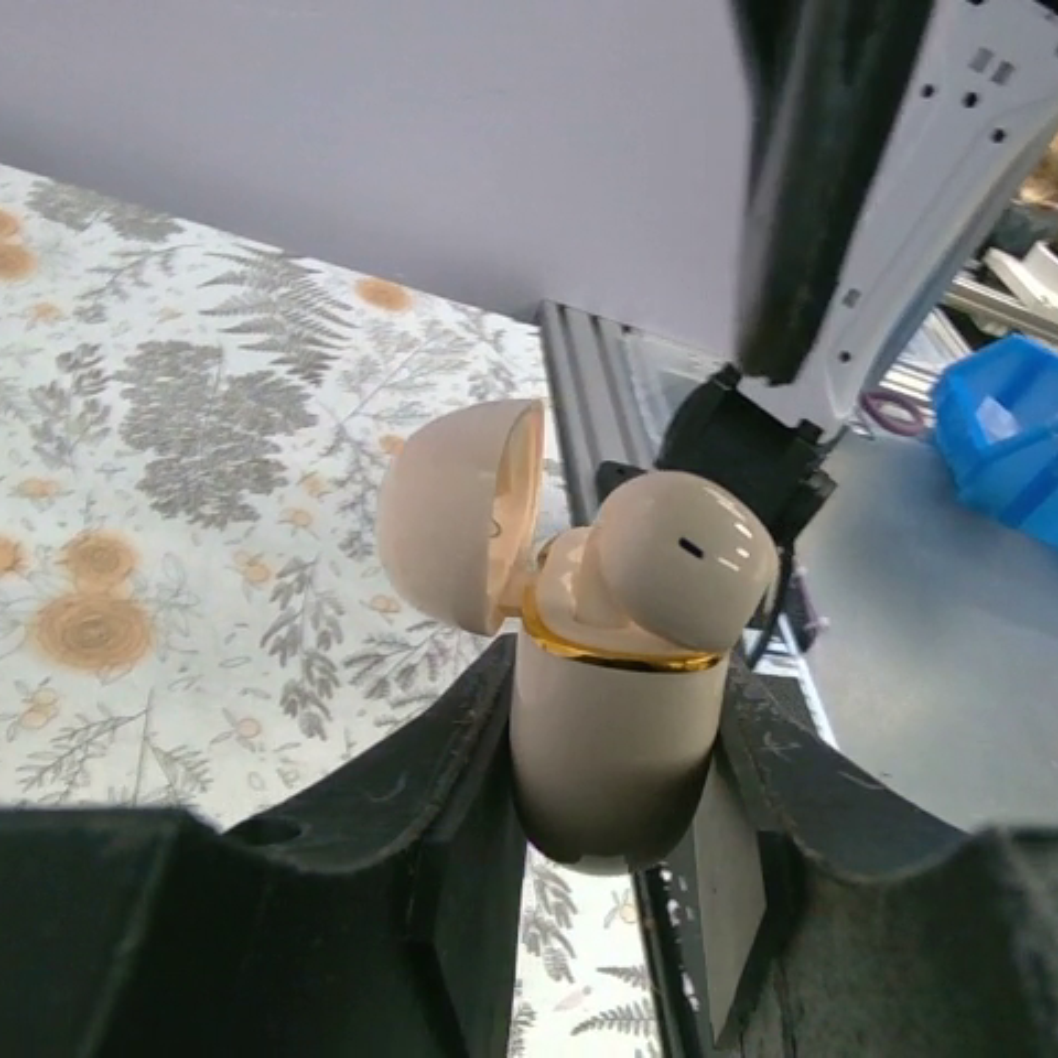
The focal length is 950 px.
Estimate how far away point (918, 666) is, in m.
0.627
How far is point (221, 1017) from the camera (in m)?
0.040
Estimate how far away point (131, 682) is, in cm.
38.5
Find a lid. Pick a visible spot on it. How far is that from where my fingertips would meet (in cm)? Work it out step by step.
Where the fingertips would meet: pixel (609, 658), depth ≈ 14.9 cm
Lid: pixel (459, 490), depth ≈ 9.3 cm
Ahead = object depth - fingertip depth = 9.3 - 14.9 = -5.6 cm
Right of the fingertips ≈ -1.4 cm
Down from the fingertips ≈ -2.3 cm
Total distance = √(ahead² + right² + down²) = √((-5.6)² + (-1.4)² + (-2.3)²) = 6.2 cm
